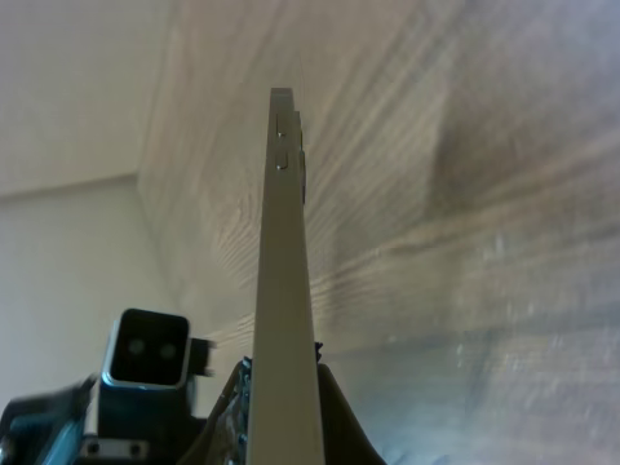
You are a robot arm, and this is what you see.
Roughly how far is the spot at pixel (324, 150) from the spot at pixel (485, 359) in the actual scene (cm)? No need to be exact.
19
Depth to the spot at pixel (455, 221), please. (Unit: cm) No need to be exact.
26
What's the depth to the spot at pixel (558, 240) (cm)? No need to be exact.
21
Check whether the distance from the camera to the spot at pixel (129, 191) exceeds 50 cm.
yes
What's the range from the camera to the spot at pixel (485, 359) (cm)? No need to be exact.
27
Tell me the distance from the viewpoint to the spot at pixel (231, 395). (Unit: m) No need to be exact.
0.08
